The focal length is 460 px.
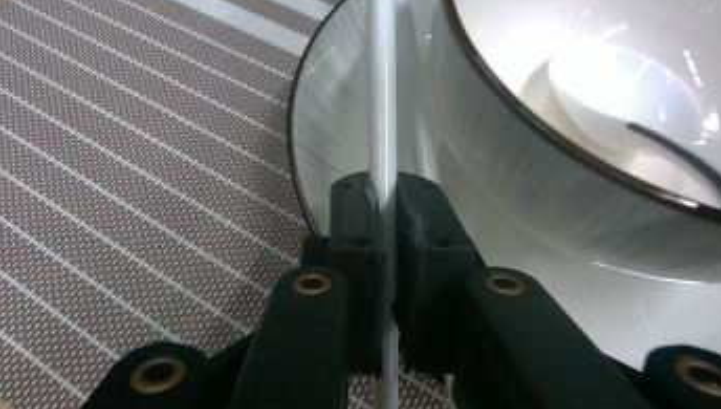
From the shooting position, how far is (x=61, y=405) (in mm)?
121

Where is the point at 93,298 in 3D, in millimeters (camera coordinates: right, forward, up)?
(-82, 135, -29)

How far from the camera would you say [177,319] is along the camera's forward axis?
13.4cm

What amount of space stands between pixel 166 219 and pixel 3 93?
3.62 inches

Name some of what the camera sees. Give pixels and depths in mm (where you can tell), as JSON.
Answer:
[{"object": "white spoon", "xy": [619, 89], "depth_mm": 141}, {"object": "thin white chopstick", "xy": [378, 61]}, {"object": "striped placemat", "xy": [93, 156], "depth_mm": 159}, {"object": "dark-rimmed plate", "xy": [340, 112], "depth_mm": 150}, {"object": "white bowl", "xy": [525, 93]}]

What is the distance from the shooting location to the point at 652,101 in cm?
14.0

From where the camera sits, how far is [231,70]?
7.11 inches

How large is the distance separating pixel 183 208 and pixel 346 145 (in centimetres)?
5.9

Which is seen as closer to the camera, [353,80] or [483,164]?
[483,164]

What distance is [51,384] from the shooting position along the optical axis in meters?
0.124

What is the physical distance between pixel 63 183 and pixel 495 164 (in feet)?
0.469

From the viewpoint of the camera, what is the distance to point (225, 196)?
0.505 ft

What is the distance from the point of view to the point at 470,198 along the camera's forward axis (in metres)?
0.143

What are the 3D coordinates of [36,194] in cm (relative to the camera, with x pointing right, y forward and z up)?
(-11.1, 15.0, 0.4)

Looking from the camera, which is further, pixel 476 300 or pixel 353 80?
pixel 353 80

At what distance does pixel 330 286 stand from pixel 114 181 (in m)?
0.116

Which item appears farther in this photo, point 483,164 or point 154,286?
point 154,286

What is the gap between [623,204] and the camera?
8.0 centimetres
